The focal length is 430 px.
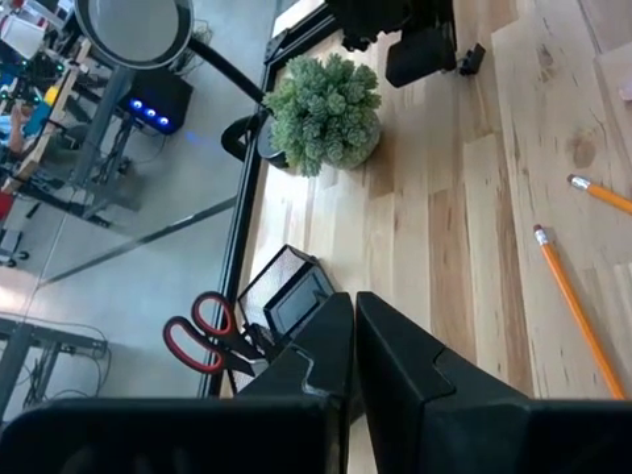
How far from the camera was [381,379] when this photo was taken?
77 mm

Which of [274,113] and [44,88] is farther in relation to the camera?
[44,88]

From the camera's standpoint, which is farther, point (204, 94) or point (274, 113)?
point (204, 94)

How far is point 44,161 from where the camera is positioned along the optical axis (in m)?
3.147

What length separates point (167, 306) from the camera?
2523mm

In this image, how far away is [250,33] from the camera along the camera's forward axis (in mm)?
3239

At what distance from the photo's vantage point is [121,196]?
354.0 cm

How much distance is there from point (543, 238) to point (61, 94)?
11.563 feet

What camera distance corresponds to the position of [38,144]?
294.9 cm

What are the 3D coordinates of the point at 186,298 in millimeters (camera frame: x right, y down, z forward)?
(-731, 346, 2415)

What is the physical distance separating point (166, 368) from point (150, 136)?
2373mm

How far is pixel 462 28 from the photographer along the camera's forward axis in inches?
21.02

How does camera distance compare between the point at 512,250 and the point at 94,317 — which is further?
the point at 94,317

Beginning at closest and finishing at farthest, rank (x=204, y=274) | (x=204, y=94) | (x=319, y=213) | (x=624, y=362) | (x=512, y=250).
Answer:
(x=624, y=362) → (x=512, y=250) → (x=319, y=213) → (x=204, y=274) → (x=204, y=94)

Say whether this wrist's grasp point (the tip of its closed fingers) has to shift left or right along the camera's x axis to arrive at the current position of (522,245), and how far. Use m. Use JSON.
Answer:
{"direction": "right", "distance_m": 0.172}

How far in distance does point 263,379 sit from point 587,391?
12.82 inches

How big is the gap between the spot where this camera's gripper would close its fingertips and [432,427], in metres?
0.055

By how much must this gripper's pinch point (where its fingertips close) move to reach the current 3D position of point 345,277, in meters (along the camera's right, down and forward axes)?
(0.024, 0.028, 0.398)

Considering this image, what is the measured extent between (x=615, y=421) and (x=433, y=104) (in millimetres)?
527

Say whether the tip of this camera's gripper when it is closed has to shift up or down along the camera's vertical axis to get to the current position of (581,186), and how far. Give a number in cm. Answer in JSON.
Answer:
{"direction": "up", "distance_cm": 6.3}

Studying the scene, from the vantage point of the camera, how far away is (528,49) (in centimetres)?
45.2

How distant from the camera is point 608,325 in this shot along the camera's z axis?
30.7cm

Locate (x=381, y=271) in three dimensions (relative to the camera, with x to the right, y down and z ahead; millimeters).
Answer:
(73, 39, 473)

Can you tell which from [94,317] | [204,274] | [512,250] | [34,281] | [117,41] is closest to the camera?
[512,250]

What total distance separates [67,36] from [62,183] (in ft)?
3.828

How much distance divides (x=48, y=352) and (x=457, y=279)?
3066 millimetres

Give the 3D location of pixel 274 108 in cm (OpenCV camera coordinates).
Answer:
(-4.9, -15.3, 51.2)
